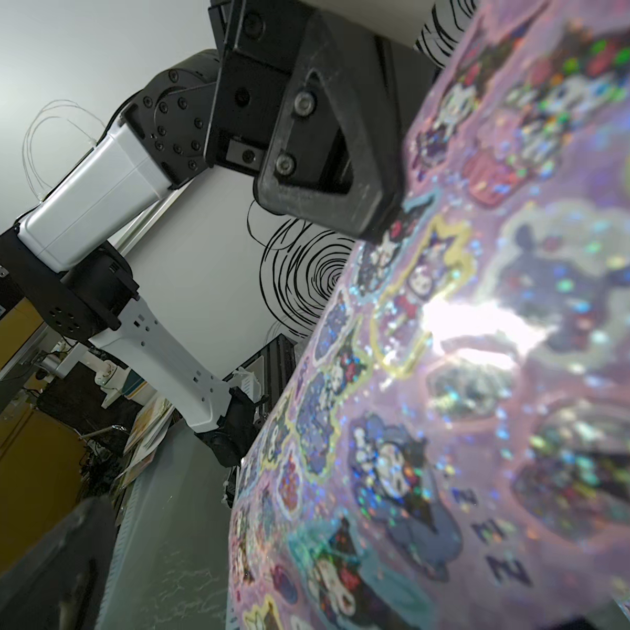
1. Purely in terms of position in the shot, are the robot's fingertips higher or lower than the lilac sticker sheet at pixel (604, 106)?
The robot's fingertips are lower in the shot.
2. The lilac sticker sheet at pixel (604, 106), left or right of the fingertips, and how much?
Close to 1.8 in to the right.
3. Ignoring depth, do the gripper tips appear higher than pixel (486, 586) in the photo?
Yes.
